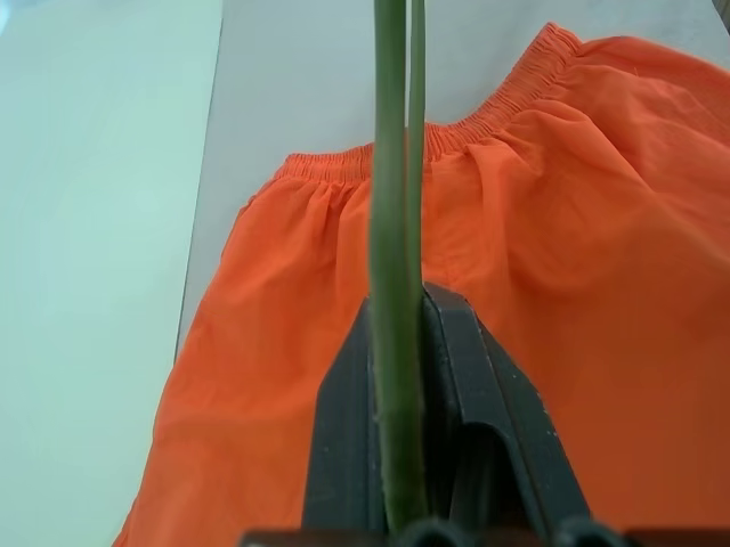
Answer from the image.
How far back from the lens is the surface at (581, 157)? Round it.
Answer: 9 inches.
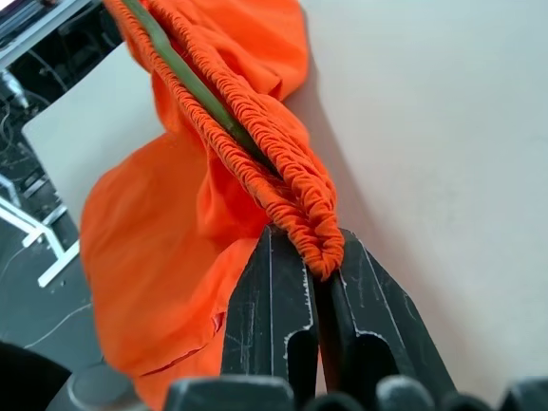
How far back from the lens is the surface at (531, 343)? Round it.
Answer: 7 inches.
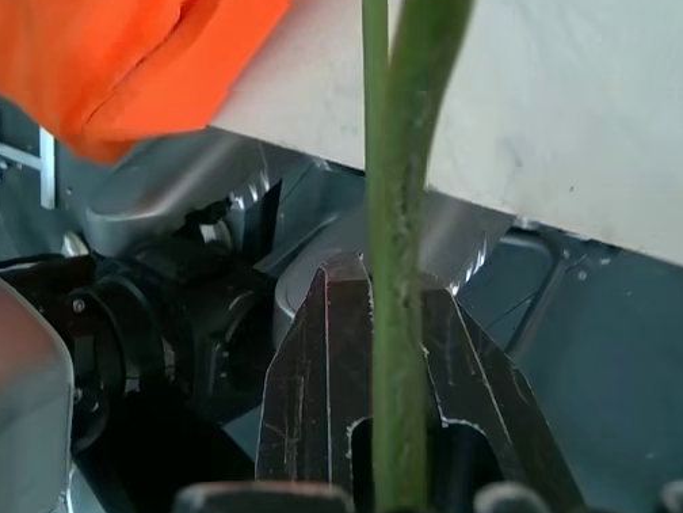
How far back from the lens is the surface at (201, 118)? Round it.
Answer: 9 inches.
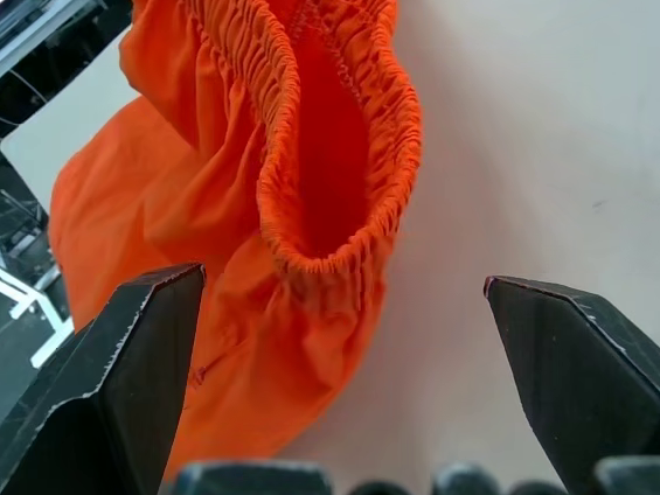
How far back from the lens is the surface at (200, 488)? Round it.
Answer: 2 inches.
